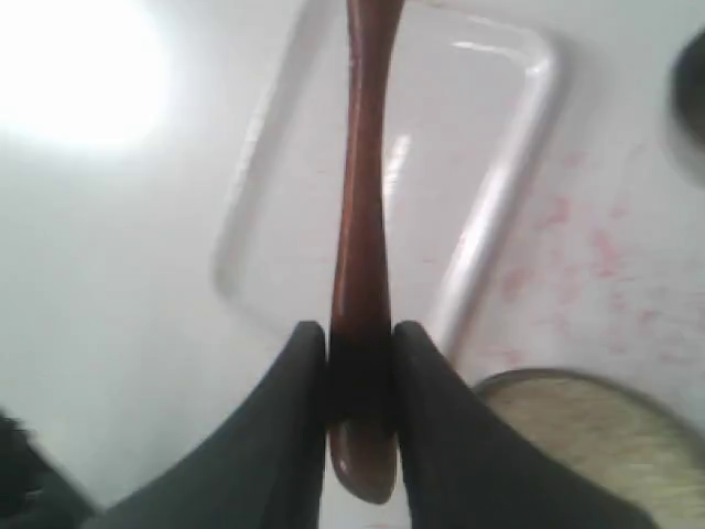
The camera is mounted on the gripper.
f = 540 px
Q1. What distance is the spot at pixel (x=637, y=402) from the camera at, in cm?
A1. About 24 cm.

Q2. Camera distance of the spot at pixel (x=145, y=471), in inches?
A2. About 17 in.

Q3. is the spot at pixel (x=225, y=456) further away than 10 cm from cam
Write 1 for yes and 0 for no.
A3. 0

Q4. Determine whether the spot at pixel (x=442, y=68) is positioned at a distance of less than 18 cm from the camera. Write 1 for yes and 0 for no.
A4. 0

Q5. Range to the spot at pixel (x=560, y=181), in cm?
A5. About 31 cm.

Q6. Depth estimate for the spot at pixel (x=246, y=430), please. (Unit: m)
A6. About 0.08 m.

